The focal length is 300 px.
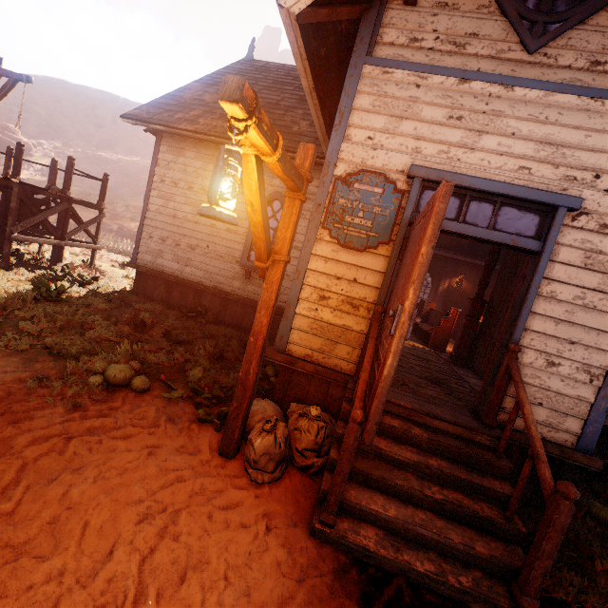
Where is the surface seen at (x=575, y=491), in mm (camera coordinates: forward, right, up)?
(2248, 2006, -1387)

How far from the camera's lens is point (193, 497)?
2.73 meters

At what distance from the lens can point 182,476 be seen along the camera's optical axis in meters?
2.92

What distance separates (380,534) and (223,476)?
156 cm

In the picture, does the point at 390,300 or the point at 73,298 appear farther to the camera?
the point at 73,298

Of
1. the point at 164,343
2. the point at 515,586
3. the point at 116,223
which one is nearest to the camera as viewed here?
the point at 515,586

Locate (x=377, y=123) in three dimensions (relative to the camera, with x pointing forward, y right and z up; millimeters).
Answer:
(3908, 947, 2327)

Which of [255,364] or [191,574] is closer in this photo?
[191,574]

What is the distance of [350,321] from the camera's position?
13.6 ft

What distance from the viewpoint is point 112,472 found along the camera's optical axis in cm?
274

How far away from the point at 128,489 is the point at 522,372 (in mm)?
4422

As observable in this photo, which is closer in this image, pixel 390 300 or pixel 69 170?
pixel 390 300

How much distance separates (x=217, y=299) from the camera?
8.96 meters

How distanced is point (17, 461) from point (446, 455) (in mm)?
4045

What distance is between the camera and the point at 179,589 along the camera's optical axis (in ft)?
6.54

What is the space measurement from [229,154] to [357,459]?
9.82 ft

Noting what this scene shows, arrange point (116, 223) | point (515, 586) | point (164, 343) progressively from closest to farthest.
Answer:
point (515, 586) → point (164, 343) → point (116, 223)

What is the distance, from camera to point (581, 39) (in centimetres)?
347

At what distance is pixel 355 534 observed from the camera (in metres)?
2.64

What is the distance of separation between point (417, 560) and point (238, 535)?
150 cm

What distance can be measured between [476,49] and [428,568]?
5.50 metres

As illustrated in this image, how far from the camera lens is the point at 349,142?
4.00m

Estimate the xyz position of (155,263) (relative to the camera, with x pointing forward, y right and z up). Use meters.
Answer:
(9.16, -4.48, 1.22)
